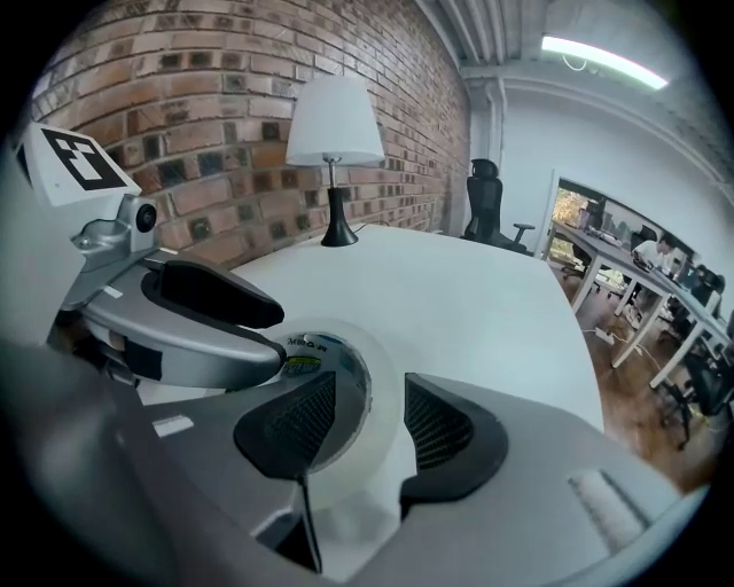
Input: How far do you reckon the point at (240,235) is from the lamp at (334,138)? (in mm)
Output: 274 mm.
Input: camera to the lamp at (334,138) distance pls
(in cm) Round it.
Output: 23 cm.
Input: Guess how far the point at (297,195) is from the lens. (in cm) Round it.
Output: 39 cm.
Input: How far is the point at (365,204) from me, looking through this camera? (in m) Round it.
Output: 0.61 m.
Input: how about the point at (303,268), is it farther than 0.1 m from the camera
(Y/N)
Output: Y.
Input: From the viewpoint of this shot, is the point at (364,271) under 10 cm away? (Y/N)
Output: N.
